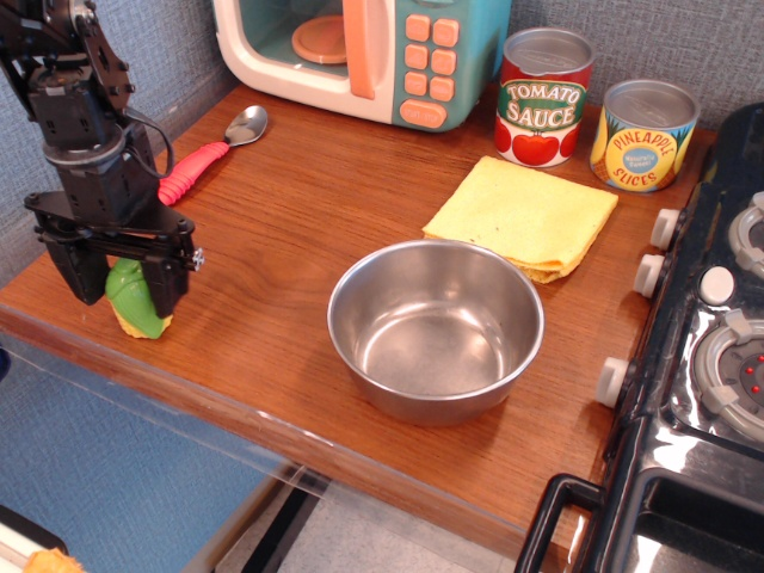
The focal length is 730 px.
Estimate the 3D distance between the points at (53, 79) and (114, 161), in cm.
4.8
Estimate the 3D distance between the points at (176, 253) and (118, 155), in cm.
5.9
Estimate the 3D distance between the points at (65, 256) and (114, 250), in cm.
2.8
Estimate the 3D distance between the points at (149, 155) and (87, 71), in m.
0.06
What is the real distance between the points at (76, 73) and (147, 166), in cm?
6.8
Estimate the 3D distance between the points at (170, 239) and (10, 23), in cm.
14.3
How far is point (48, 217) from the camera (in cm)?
41.7
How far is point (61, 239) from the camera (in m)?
0.41
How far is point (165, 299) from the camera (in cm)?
41.1
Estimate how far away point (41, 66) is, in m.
0.35
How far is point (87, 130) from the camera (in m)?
0.35
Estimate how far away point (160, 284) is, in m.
0.40
